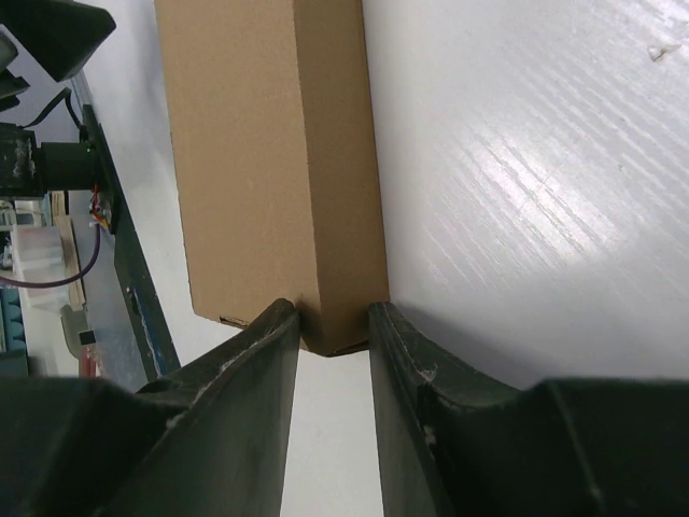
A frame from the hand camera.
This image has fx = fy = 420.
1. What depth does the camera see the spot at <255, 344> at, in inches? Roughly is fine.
4 in
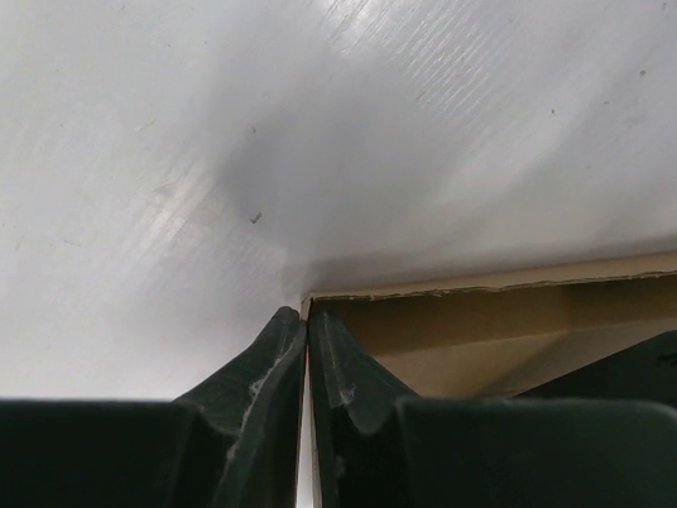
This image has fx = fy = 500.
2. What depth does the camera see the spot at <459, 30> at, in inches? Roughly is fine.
5 in
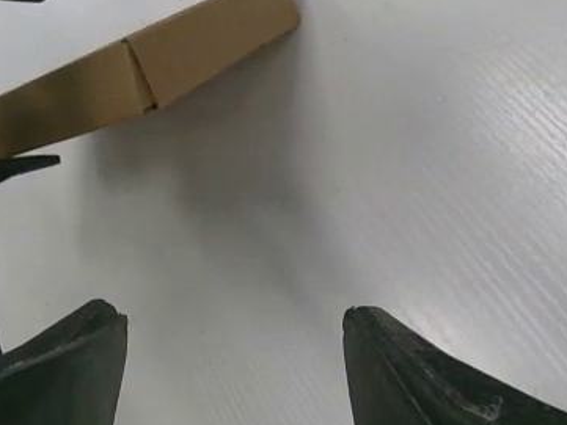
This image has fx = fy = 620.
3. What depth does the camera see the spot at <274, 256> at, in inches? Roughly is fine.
13 in
